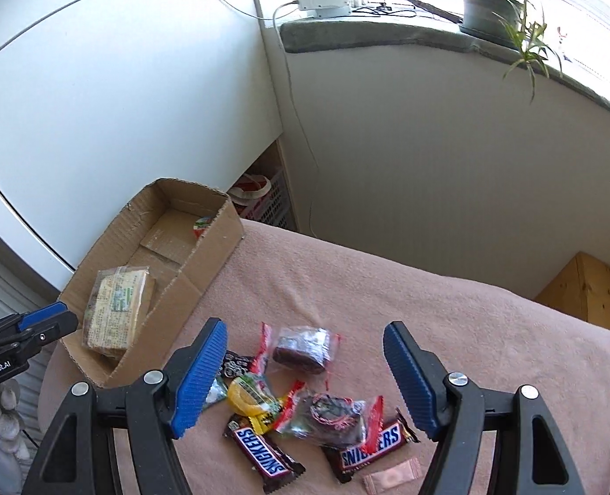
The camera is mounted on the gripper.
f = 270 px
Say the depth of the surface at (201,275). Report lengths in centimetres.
about 27.7 centimetres
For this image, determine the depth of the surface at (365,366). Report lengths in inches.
about 8.8 inches
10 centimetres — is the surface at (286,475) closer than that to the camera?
no
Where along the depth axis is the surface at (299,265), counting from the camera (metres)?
about 0.298 metres
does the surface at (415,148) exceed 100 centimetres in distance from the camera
no
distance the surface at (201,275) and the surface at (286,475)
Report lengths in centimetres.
about 21.6 centimetres
